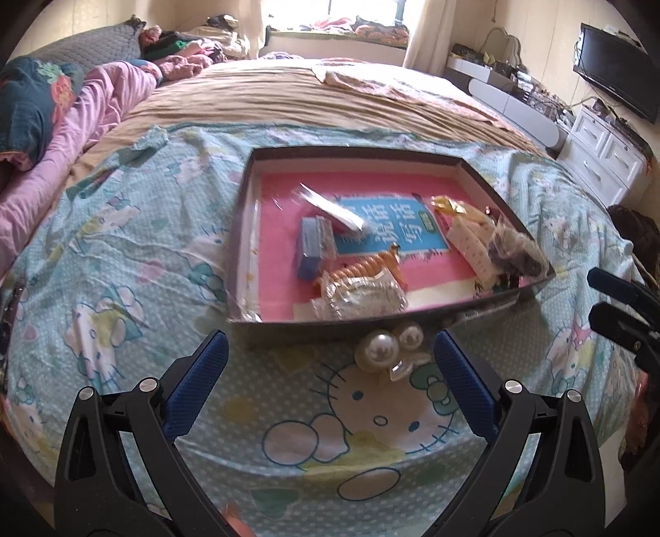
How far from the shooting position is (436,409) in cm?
14.2

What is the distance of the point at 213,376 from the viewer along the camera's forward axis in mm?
89

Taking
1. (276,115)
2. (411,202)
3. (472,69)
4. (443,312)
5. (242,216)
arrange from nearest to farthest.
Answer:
(443,312) → (242,216) → (411,202) → (276,115) → (472,69)

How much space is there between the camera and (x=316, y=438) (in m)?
0.128

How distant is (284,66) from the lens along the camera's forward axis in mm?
973

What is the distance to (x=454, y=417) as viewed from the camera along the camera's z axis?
5.43 inches

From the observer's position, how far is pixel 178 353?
15.0 centimetres

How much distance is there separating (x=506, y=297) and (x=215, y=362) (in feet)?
0.675

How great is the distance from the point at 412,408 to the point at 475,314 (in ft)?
0.259

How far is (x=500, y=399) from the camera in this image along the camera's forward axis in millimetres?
59

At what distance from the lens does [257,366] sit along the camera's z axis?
15.4 centimetres

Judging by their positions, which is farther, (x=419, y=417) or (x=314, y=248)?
(x=314, y=248)

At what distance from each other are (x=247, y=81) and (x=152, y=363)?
94.8cm

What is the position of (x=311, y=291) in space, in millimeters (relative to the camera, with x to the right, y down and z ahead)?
(-14, 22, 196)

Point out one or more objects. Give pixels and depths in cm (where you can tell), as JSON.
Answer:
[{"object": "orange coil", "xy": [363, 266], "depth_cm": 19.7}, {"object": "small blue box", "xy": [314, 245], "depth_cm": 18.6}, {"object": "bagged pearl strand", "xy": [363, 295]}, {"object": "cartoon-cat blanket", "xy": [123, 256], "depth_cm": 20.3}, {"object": "shallow dark-walled box", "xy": [241, 231], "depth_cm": 20.7}]

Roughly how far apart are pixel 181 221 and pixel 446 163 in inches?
14.25

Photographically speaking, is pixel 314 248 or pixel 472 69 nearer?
pixel 314 248

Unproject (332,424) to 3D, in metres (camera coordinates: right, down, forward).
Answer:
(0.002, 0.099, 0.135)
